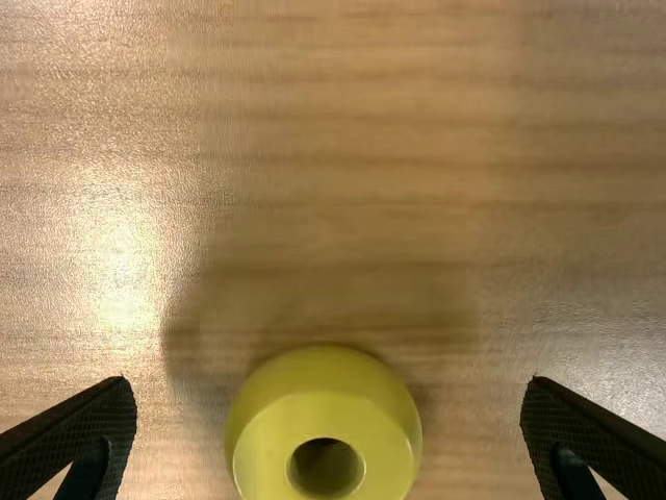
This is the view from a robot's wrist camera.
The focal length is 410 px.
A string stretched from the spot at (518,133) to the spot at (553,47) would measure 0.019 metres.
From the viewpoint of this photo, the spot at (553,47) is 0.088 metres away.
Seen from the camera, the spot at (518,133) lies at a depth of 0.093 metres.
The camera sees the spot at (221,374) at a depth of 0.110 metres.
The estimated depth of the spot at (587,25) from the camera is 0.087 metres.
